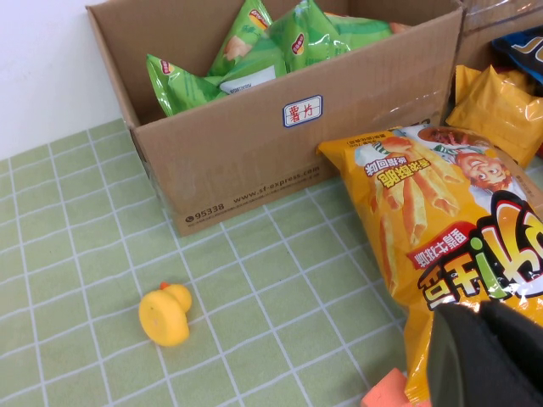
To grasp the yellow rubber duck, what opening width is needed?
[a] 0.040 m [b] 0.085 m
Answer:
[a] 0.040 m
